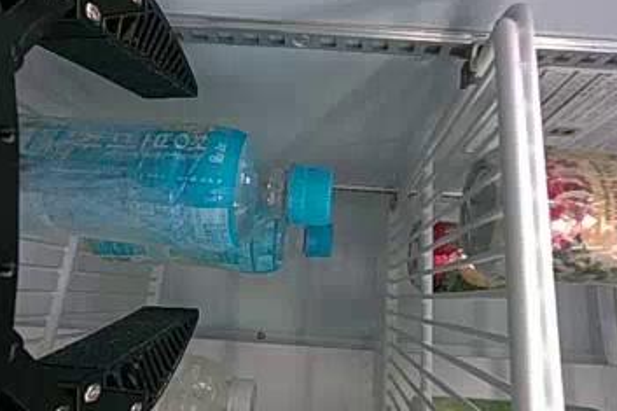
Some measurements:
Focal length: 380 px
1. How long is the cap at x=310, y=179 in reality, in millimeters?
approx. 29 mm
